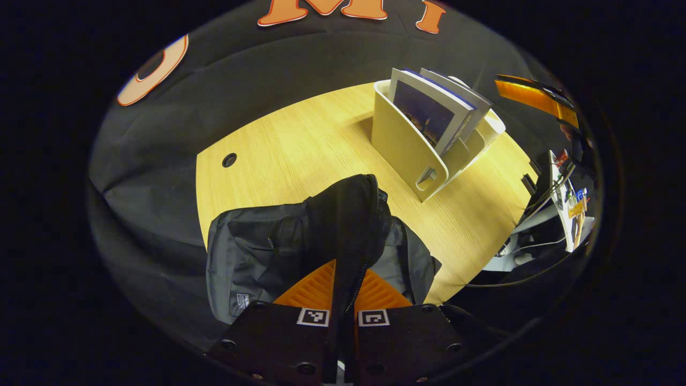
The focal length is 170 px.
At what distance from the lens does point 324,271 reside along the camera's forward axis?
0.117 meters

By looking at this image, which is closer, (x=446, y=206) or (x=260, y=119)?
(x=446, y=206)

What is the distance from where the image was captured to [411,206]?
37.5 cm

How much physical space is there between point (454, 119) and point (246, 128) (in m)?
0.627

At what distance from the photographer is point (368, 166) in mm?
421

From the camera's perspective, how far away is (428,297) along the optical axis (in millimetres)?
286

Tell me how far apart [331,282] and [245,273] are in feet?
0.818

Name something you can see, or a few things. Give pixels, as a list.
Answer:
- bag (321, 235)

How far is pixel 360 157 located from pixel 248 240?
344 millimetres

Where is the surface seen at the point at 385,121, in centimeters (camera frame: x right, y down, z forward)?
(9.3, -17.9, 32.4)

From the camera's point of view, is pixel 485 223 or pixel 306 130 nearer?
pixel 485 223

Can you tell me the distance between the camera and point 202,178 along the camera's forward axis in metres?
0.447

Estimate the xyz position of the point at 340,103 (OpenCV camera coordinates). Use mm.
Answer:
(-4, -372, 527)

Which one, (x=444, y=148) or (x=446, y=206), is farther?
(x=446, y=206)

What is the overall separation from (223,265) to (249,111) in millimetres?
536

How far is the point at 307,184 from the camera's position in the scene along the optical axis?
1.344 ft

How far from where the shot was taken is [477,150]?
313mm

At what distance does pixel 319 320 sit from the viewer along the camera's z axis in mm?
61
